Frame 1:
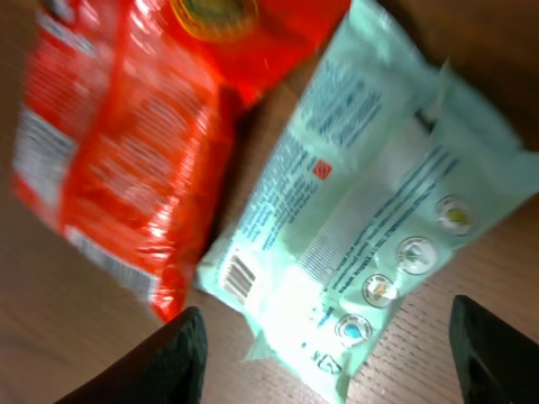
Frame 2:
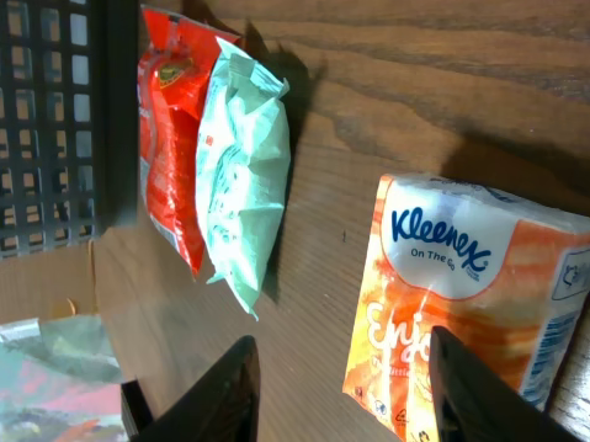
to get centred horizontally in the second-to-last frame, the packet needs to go right.
